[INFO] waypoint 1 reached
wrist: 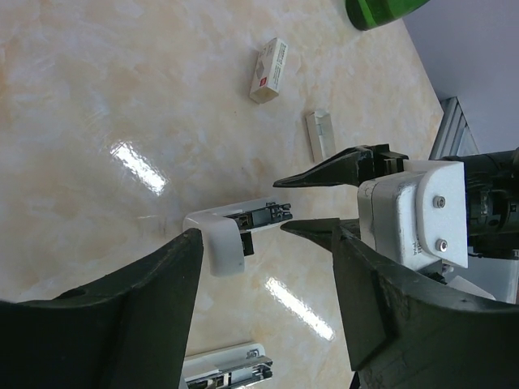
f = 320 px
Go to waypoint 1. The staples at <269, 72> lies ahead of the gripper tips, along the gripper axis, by one hundred ninety-two millimetres.
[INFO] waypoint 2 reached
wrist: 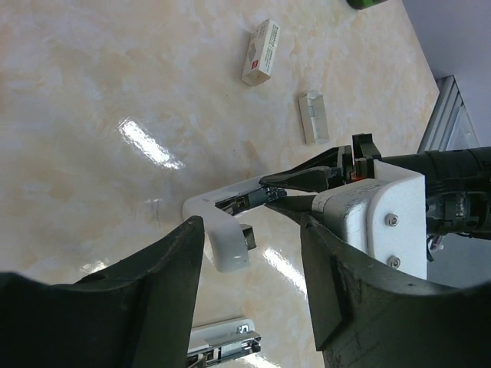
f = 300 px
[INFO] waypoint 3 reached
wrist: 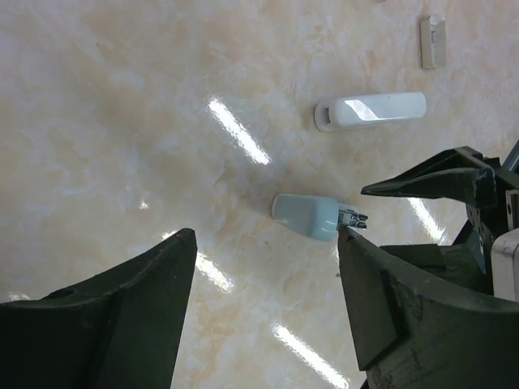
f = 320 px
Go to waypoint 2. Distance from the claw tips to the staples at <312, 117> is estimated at two hundred thirty-seven millimetres.
